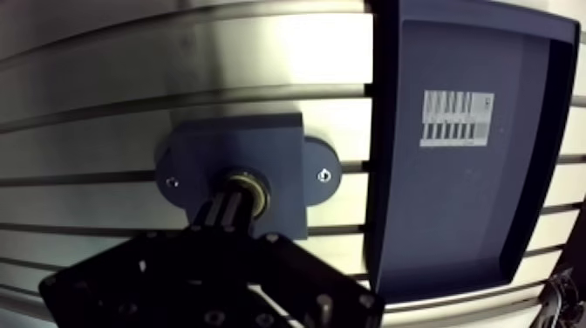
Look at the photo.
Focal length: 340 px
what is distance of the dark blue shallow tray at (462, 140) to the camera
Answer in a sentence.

In this image, the depth of the dark blue shallow tray at (462, 140) is roughly 0.194 m.

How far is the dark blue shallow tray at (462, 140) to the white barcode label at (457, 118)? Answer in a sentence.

The segment joining the dark blue shallow tray at (462, 140) and the white barcode label at (457, 118) has a length of 0.016 m.

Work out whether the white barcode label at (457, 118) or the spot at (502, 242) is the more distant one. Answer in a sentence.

Of the pair the white barcode label at (457, 118) and the spot at (502, 242), the one farther out is the spot at (502, 242).

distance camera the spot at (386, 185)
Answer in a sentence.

The depth of the spot at (386, 185) is 0.187 m.

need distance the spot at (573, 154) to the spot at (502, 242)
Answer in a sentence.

The direct distance between the spot at (573, 154) and the spot at (502, 242) works out to 0.101 m.

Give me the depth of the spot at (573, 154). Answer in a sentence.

The spot at (573, 154) has a depth from the camera of 0.209 m.

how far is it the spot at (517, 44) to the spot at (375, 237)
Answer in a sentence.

The 3D distance between the spot at (517, 44) and the spot at (375, 237) comes to 0.160 m.

